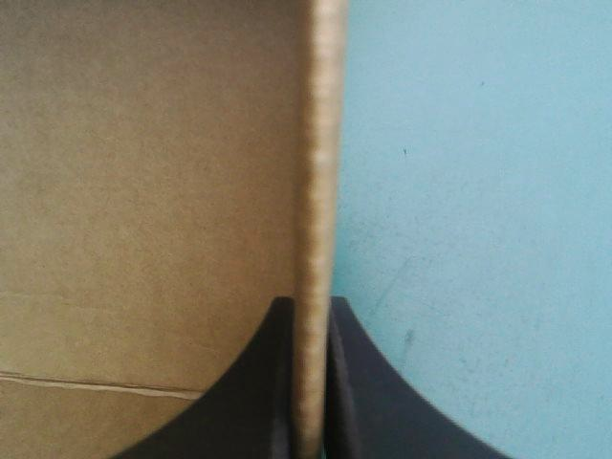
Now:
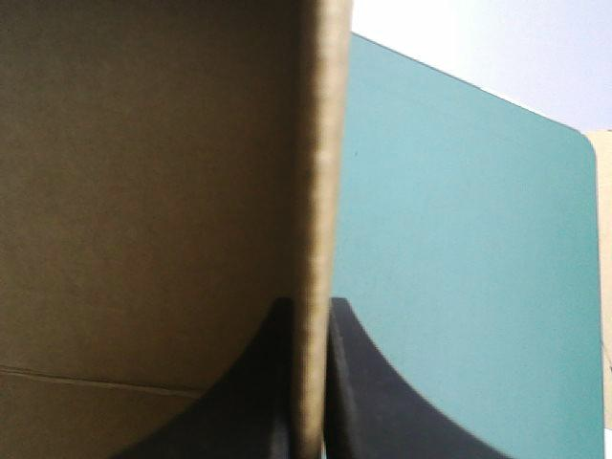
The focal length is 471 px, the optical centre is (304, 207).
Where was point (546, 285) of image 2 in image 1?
out of view
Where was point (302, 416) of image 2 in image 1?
moved
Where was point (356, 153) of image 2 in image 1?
[466, 78]
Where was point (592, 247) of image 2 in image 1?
out of view
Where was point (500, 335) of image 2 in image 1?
out of view
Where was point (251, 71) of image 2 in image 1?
out of view
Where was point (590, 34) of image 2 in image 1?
out of view
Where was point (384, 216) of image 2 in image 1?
[501, 149]
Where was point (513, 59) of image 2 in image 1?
out of view
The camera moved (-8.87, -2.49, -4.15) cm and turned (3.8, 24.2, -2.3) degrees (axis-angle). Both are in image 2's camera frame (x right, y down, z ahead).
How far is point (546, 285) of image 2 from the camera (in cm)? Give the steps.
In image 1: out of view, so can't triangulate
Estimated depth ≈ 49.3 cm
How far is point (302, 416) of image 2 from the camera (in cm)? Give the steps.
In image 1: it moved, so can't triangulate
Estimated depth ≈ 9.2 cm
